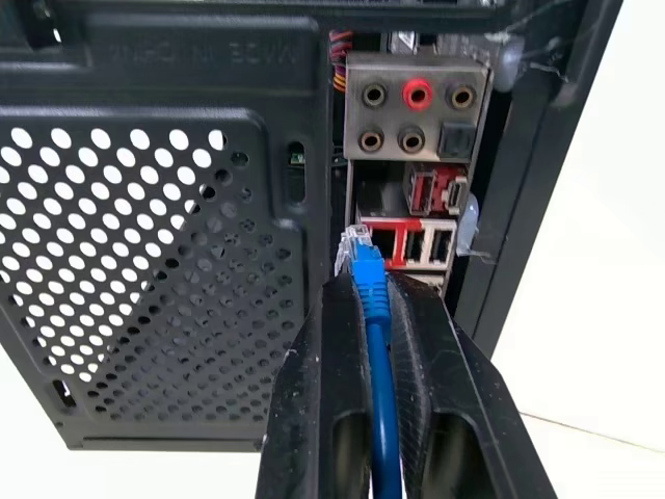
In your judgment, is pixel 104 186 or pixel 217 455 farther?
pixel 217 455

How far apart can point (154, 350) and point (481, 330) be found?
119 millimetres

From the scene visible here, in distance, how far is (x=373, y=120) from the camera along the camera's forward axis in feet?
0.355

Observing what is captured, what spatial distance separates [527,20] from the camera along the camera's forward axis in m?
0.091

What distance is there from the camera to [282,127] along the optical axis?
0.106 meters

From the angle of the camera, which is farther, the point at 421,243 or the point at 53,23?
the point at 421,243

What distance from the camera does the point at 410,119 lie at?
10.8 centimetres

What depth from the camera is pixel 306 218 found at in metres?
0.120

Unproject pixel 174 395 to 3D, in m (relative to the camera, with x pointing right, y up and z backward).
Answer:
(-0.062, -0.060, -0.165)

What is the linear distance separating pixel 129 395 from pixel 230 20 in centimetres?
14.5

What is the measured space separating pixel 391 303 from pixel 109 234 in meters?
0.089

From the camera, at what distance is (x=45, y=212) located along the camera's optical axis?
11.9cm

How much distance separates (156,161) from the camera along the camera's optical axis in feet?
0.361

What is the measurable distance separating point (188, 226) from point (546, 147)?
4.00 inches

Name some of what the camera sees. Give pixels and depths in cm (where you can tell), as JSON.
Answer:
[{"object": "squarish port", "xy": [387, 242], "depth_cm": 13.1}, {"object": "blue ethernet cable", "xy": [372, 297]}]

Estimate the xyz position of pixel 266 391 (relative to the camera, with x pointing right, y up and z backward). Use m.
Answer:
(-0.024, -0.057, -0.162)

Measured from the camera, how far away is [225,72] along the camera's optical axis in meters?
0.098

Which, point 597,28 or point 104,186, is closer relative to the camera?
point 597,28
